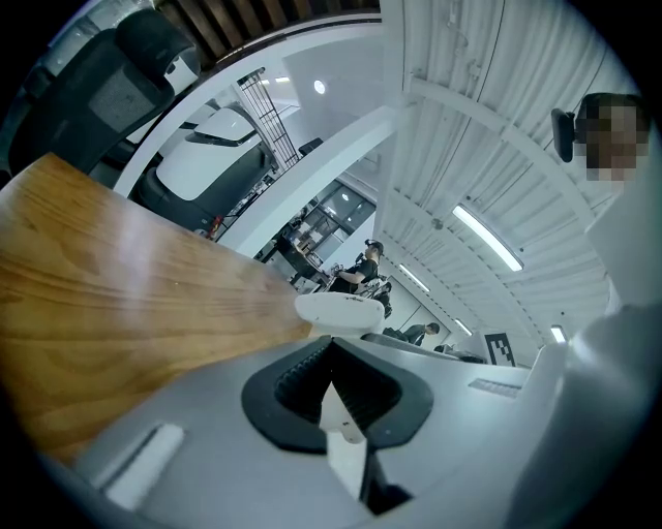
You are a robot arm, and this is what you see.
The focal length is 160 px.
Can you tell if the spot at pixel (476, 292) is closer to the camera than the spot at pixel (405, 182)?
(a) No
(b) Yes
=> (a) No
Ranking the spot at pixel (428, 287) and the spot at pixel (284, 122) by distance from the camera, which comes out farther?
(a) the spot at pixel (284, 122)
(b) the spot at pixel (428, 287)
=> (a) the spot at pixel (284, 122)
distance camera the spot at pixel (399, 214)
(a) 1.44 m
(b) 3.09 m
=> (b) 3.09 m
